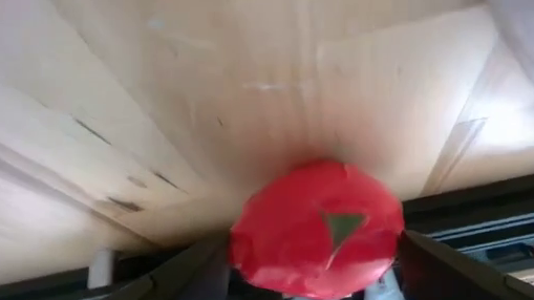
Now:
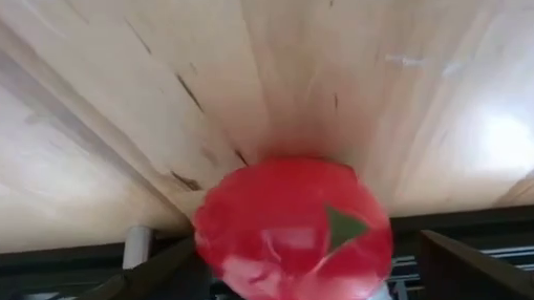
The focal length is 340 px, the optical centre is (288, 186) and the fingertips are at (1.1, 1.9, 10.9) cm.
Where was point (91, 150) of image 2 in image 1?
[29, 188]
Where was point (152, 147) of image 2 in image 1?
[81, 178]
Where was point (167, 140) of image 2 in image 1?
[92, 171]
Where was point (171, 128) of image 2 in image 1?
[91, 161]
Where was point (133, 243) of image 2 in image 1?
[98, 266]
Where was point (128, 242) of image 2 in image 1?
[92, 266]
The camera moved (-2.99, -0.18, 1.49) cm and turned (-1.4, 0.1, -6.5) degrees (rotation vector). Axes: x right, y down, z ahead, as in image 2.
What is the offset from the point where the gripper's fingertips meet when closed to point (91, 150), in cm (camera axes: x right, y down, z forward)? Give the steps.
In image 1: (29, 188)
Lens distortion: small
With the camera's turn undone = (29, 188) rotated by (1.4, -0.1, 6.5) degrees = (30, 150)
Shift in x = 30 − 91 = -61 px
Pixels from centre = 30 − 288 = -258 px
Depth = (focal length × move right − pixels from centre × move ahead) ÷ shift = (340 × (-2.99) − (-258) × 1.49) ÷ (-61) = (-1016.6 − (-384.42)) ÷ (-61) = -632.18 ÷ (-61) = 10.4 cm
Right of the camera = (x − centre x) × depth ÷ focal length = (91 − 288) × 10.4 ÷ 340 = -6.0 cm
Down from the camera = (y − centre y) × depth ÷ focal length = (150 − 186) × 10.4 ÷ 340 = -1.1 cm
From the fingertips = (right, down, depth) − fingertips = (-6.0, -1.1, 10.4) − (1.1, 1.9, 10.9) = (-7.1, -3.0, -0.5) cm
Would closing now pinch that exact spot? no
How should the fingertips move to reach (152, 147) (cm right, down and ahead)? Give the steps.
In image 1: (81, 178)
Lens distortion: small
With the camera's turn undone = (81, 178) rotated by (1.4, -0.1, 6.5) degrees = (83, 146)
Shift in x = 83 − 152 = -69 px
Pixels from centre = 83 − 288 = -205 px
Depth = (focal length × move right − pixels from centre × move ahead) ÷ shift = (340 × (-2.99) − (-205) × 1.49) ÷ (-69) = (-1016.6 − (-305.45)) ÷ (-69) = -711.15 ÷ (-69) = 10.3 cm
Right of the camera = (x − centre x) × depth ÷ focal length = (152 − 288) × 10.3 ÷ 340 = -4.1 cm
Down from the camera = (y − centre y) × depth ÷ focal length = (147 − 186) × 10.3 ÷ 340 = -1.2 cm
From the fingertips = (right, down, depth) − fingertips = (-4.1, -1.2, 10.3) − (1.1, 1.9, 10.9) = (-5.2, -3.1, -0.6) cm
Would closing now pinch that exact spot? no
